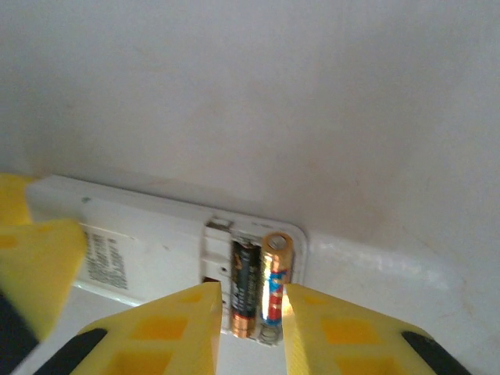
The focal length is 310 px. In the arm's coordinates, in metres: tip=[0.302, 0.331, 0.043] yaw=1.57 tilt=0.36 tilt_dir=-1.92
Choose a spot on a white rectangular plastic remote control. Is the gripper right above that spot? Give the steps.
White rectangular plastic remote control: at (141, 242)
Going straight down, the gripper lands at: (266, 271)
Gap right in the image ≈ -0.049 m
Gap up in the image ≈ 0.004 m
Image right, in the arm's axes = (cos(yaw), sin(yaw)) = (cos(1.57), sin(1.57)) = (0.001, 1.000)
Image up, in the arm's axes = (-sin(yaw), cos(yaw)) = (-1.000, 0.001)
Move = gap right × image right + gap up × image up = -0.049 × (0.001, 1.000) + 0.004 × (-1.000, 0.001) = (-0.004, -0.049) m
New position = tip + move = (0.302, 0.331) + (-0.004, -0.049) = (0.298, 0.282) m
Length of the move = √((-0.004)² + (-0.049)²) = 0.049 m
Lined up (within 0.02 m)? 0.049 ≥ 0.02, so no
